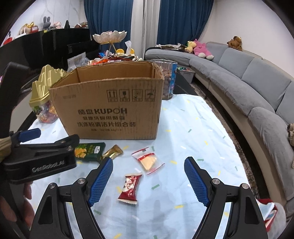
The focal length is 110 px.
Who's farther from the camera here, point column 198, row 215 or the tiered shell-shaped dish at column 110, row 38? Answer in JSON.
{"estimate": "tiered shell-shaped dish at column 110, row 38"}

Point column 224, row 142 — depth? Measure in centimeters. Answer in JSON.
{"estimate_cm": 26.6}

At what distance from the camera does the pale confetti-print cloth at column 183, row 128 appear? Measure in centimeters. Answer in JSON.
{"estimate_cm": 30.3}

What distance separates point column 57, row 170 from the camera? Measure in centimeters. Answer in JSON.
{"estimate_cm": 7.3}

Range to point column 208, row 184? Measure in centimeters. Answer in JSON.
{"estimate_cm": 7.1}

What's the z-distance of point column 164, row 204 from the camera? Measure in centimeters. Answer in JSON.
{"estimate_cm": 16.4}

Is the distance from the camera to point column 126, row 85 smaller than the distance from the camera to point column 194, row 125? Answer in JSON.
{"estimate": true}

